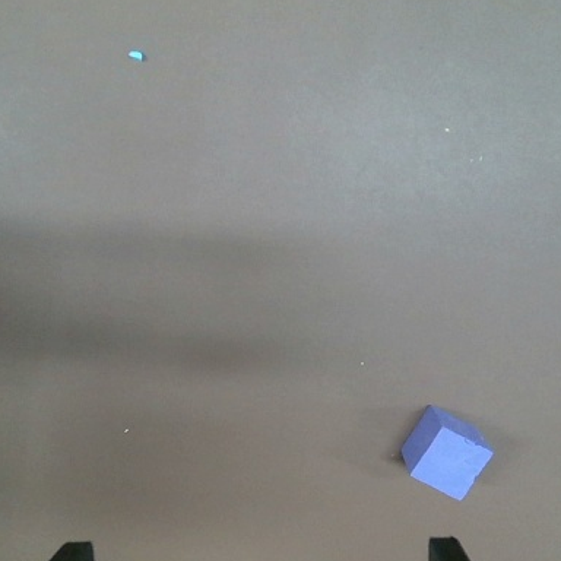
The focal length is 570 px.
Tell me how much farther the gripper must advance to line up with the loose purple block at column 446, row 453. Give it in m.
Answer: Approx. 0.363 m
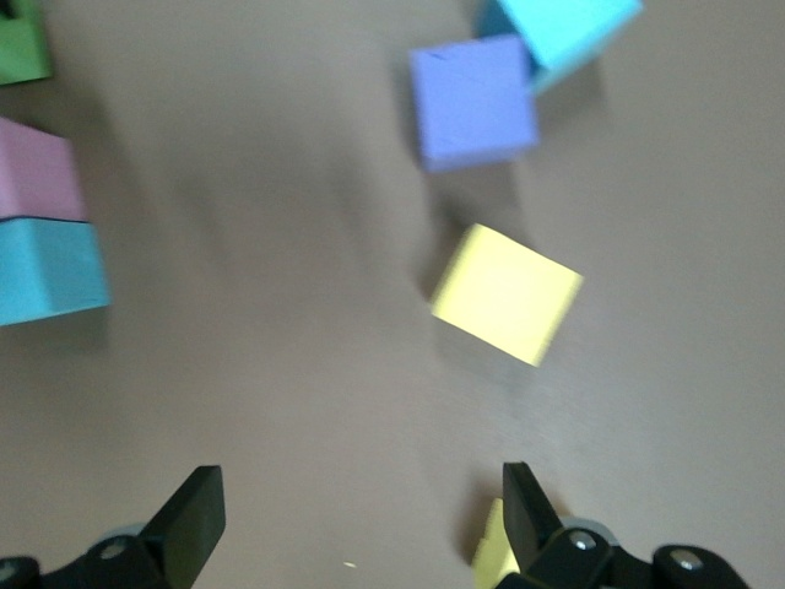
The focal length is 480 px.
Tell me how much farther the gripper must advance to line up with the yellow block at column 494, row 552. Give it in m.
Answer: Approx. 0.137 m
